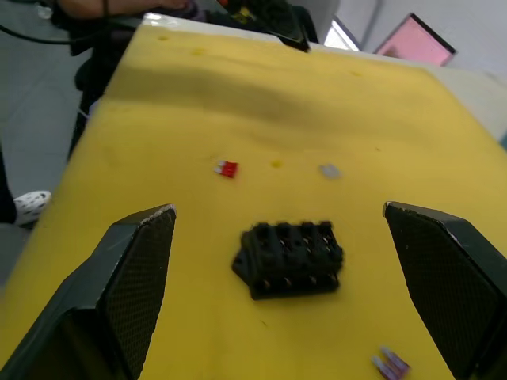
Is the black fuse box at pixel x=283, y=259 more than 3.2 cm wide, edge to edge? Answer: Yes.
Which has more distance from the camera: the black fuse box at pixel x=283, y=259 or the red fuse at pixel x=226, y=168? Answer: The red fuse.
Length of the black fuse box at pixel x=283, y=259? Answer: 7.4 cm.
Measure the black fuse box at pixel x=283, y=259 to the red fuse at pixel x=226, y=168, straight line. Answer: 11.3 cm.
